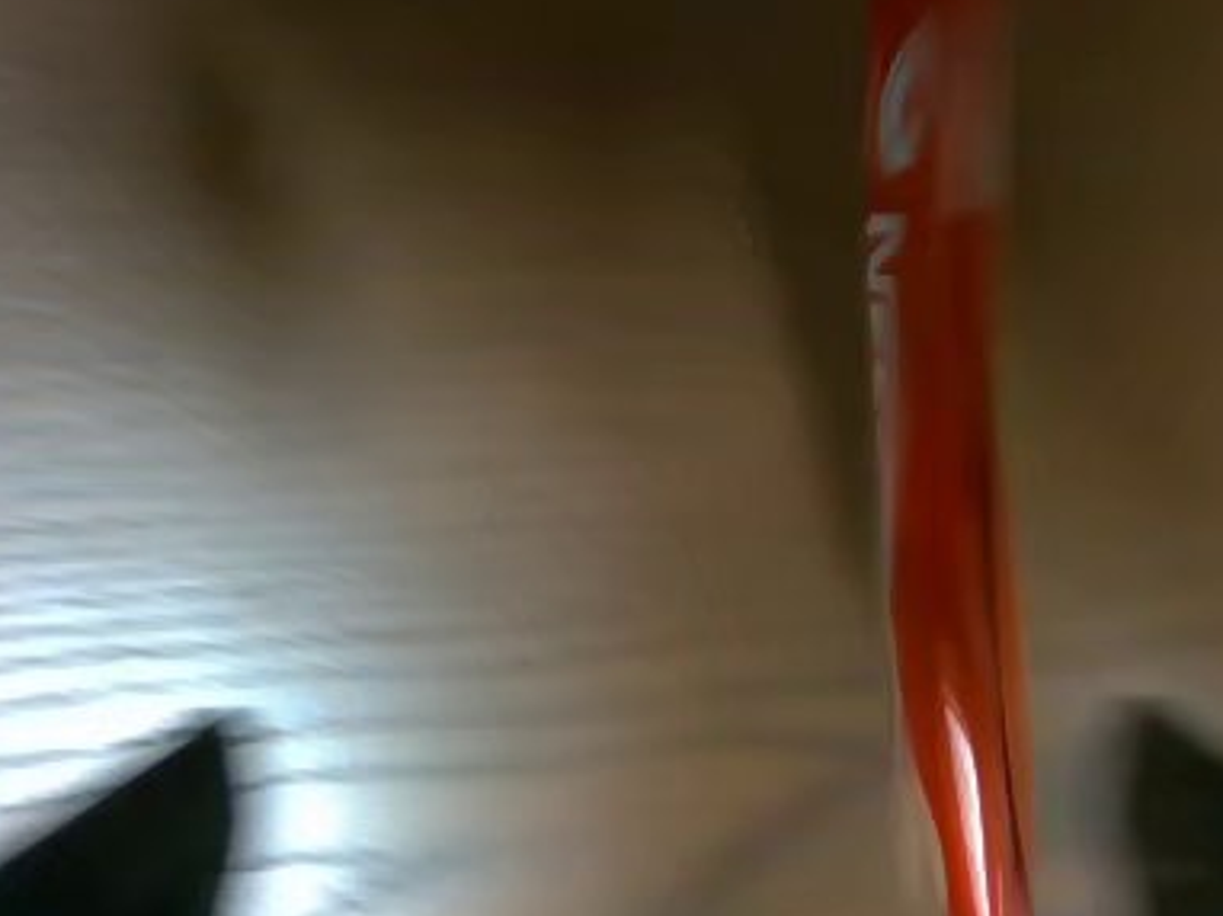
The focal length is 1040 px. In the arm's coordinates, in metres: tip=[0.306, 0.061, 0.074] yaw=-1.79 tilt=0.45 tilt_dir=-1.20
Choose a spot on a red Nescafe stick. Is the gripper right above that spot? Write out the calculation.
Red Nescafe stick: pixel (936, 59)
Going straight down, the gripper lands at: (475, 537)
Offset right in the image ≈ 0.082 m
Offset up in the image ≈ 0.081 m
Image right, in the arm's axes = (cos(yaw), sin(yaw)) = (cos(-1.79), sin(-1.79)) = (-0.217, -0.976)
Image up, in the arm's axes = (-sin(yaw), cos(yaw)) = (0.976, -0.217)
Move = offset right × image right + offset up × image up = 0.082 × (-0.217, -0.976) + 0.081 × (0.976, -0.217) = (0.061, -0.098) m
New position = tip + move = (0.306, 0.061) + (0.061, -0.098) = (0.367, -0.037) m
Distance to move = √(0.061² + (-0.098)²) = 0.115 m
Lined up (within 0.02 m)? 0.115 ≥ 0.02, so no
